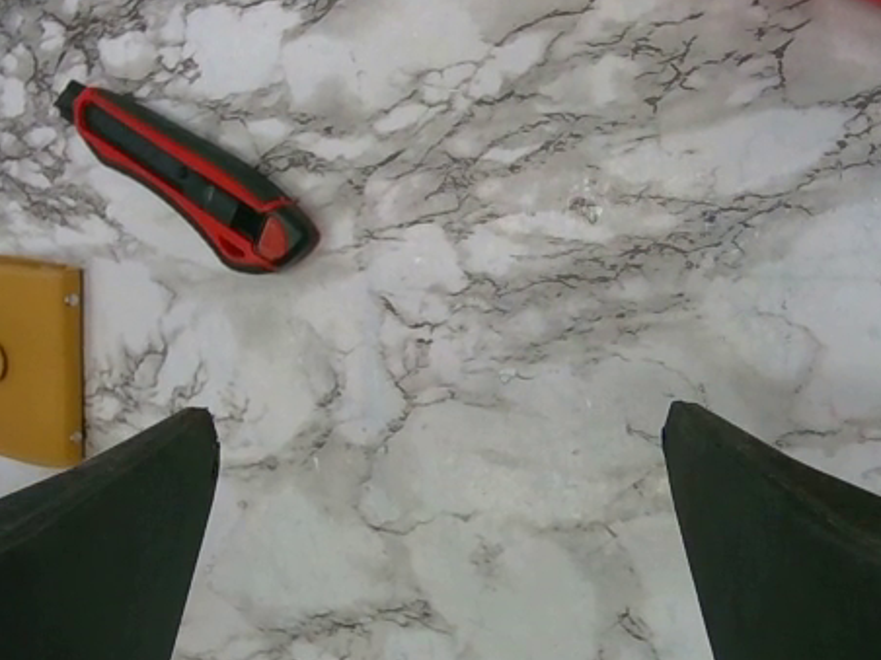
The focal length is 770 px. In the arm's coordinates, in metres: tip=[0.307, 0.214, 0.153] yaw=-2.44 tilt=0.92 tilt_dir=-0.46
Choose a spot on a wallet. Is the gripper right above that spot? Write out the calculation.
Wallet: at (20, 302)
Where the gripper would land: (630, 356)
Offset right in the picture: about -0.311 m
Offset up in the picture: about 0.018 m
Picture right, in the arm's axes = (cos(yaw), sin(yaw)) = (cos(-2.44), sin(-2.44)) = (-0.764, -0.645)
Picture up, in the arm's axes = (-sin(yaw), cos(yaw)) = (0.645, -0.764)
Move = offset right * picture right + offset up * picture up = -0.311 * (-0.764, -0.645) + 0.018 * (0.645, -0.764) = (0.249, 0.187) m
New position = tip + move = (0.307, 0.214) + (0.249, 0.187) = (0.556, 0.401) m
Length of the move = sqrt(0.249^2 + 0.187^2) = 0.311 m
Lined up (within 0.02 m)? 0.311 >= 0.02, so no
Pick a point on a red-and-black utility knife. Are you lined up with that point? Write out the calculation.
Red-and-black utility knife: at (258, 230)
Where the gripper would land: (630, 356)
Offset right in the picture: about -0.152 m
Offset up in the picture: about 0.049 m
Picture right, in the arm's axes = (cos(yaw), sin(yaw)) = (cos(-2.44), sin(-2.44)) = (-0.764, -0.645)
Picture up, in the arm's axes = (-sin(yaw), cos(yaw)) = (0.645, -0.764)
Move = offset right * picture right + offset up * picture up = -0.152 * (-0.764, -0.645) + 0.049 * (0.645, -0.764) = (0.148, 0.061) m
New position = tip + move = (0.307, 0.214) + (0.148, 0.061) = (0.455, 0.275) m
Length of the move = sqrt(0.148^2 + 0.061^2) = 0.160 m
Lined up (within 0.02 m)? 0.160 >= 0.02, so no
